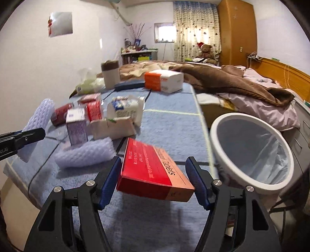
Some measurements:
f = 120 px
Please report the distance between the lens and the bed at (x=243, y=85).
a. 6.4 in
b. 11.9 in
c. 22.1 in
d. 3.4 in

c

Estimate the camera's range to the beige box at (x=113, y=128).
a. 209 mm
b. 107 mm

a

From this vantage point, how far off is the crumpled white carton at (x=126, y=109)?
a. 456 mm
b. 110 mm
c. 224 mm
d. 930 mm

c

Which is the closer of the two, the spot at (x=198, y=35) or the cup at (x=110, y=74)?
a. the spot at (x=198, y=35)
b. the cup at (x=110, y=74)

b

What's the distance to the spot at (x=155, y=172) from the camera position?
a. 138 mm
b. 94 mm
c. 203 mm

b

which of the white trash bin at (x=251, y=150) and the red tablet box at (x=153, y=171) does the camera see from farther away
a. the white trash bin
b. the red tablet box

a

